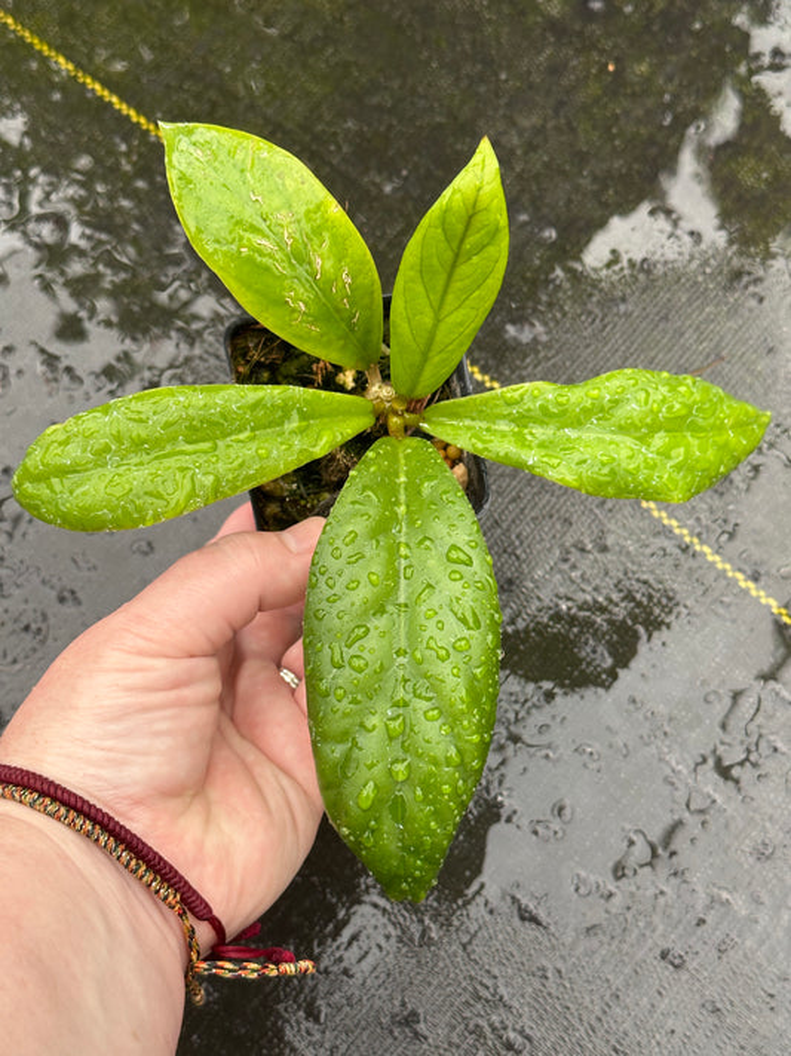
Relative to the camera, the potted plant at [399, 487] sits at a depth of 30 centimeters.
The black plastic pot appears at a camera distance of 35 centimeters.
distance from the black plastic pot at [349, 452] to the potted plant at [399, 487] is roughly 6 centimeters
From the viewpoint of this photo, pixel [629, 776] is 42 centimeters away.
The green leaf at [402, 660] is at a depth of 28 centimeters.
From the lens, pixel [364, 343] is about 32 centimeters away.
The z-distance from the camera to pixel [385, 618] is 28 centimeters.
